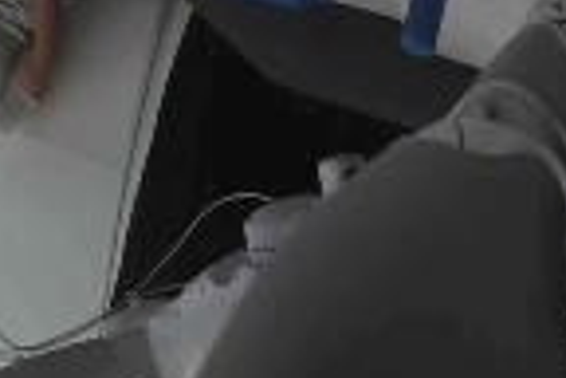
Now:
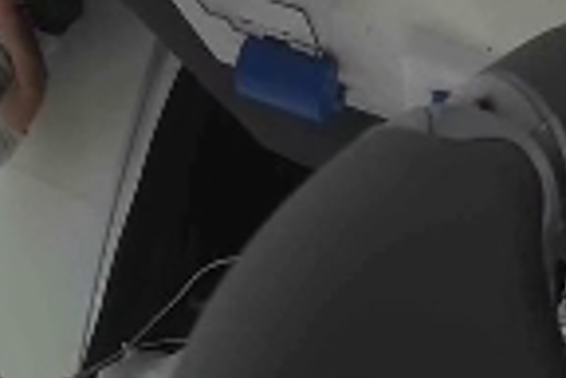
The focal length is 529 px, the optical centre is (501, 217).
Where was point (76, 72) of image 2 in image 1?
[91, 33]
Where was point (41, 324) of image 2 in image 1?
[61, 288]
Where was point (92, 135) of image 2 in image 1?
[107, 95]
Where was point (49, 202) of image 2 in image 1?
[65, 166]
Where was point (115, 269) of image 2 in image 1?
[134, 228]
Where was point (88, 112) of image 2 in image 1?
[100, 72]
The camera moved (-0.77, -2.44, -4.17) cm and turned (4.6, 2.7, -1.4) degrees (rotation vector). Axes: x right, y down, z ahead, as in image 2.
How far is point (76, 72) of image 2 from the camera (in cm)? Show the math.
Match in image 1: (91, 33)
Lens distortion: too large to triangulate
Depth by eye ~ 148.9 cm
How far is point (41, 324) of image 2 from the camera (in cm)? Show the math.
Match in image 1: (61, 288)
Lens distortion: too large to triangulate
Depth by eye ~ 144.5 cm
